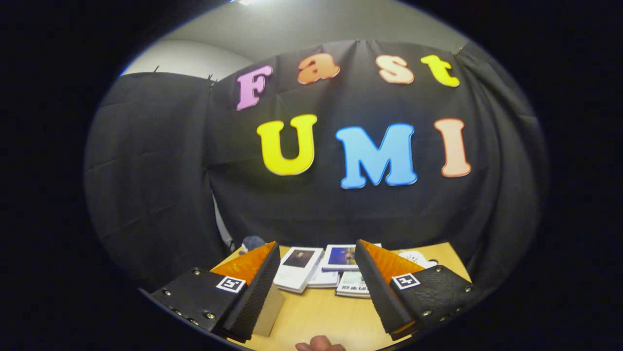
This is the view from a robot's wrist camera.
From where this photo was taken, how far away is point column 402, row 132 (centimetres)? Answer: 60.8
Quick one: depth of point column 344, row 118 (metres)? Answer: 0.688
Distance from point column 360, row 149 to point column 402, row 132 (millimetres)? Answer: 214
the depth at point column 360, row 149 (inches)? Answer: 27.0
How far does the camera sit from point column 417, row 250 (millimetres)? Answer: 586
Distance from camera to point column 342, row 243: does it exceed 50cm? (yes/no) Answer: Yes.
